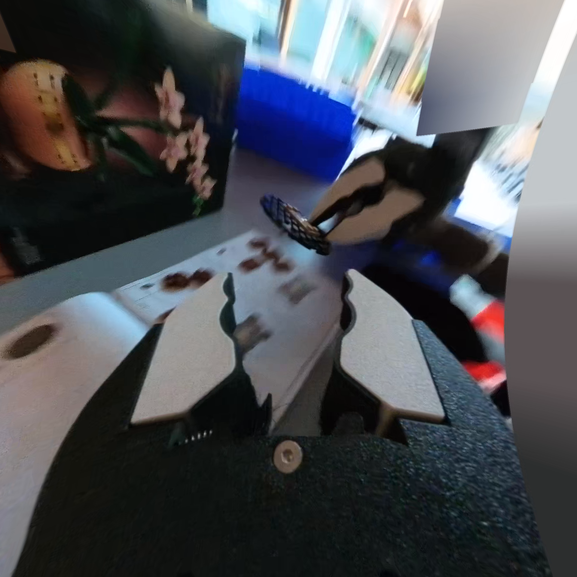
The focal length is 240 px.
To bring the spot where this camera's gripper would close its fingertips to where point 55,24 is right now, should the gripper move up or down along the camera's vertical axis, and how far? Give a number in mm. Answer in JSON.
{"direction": "up", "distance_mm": 141}

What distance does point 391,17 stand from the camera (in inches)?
143.14

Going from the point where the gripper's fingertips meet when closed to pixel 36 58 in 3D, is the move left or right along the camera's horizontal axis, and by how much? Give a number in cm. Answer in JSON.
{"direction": "left", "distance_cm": 14.5}

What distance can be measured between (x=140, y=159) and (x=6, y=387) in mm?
194

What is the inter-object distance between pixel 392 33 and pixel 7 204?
559.6 cm

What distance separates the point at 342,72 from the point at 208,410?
535.0 centimetres

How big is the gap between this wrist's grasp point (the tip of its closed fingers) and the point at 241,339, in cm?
10.3

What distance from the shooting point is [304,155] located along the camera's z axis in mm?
580

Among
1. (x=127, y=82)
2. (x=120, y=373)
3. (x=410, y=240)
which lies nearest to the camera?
(x=120, y=373)

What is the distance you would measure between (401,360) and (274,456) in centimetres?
4.7

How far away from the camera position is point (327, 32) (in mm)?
3609

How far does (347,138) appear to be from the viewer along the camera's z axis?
53.8 cm

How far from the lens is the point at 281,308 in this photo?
10.37 inches

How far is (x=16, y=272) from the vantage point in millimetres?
191

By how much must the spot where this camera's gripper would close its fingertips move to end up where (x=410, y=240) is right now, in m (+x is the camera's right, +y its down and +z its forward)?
(0.157, -0.053, 0.169)

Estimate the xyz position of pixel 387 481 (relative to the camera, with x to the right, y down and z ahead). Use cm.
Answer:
(1.9, 3.7, 4.6)

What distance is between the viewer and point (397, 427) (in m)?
0.060

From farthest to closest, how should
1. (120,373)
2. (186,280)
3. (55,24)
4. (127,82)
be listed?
(186,280), (127,82), (55,24), (120,373)

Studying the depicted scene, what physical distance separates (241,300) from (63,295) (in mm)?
144

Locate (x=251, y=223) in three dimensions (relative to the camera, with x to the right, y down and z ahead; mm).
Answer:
(-56, -99, 366)

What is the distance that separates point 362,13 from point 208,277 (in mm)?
5372

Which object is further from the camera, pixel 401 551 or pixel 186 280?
pixel 186 280

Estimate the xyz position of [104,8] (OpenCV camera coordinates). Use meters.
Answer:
(-0.114, -0.173, 0.149)

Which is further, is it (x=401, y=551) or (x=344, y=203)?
(x=344, y=203)

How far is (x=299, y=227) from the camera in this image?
168 millimetres

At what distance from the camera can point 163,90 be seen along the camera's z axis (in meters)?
0.202
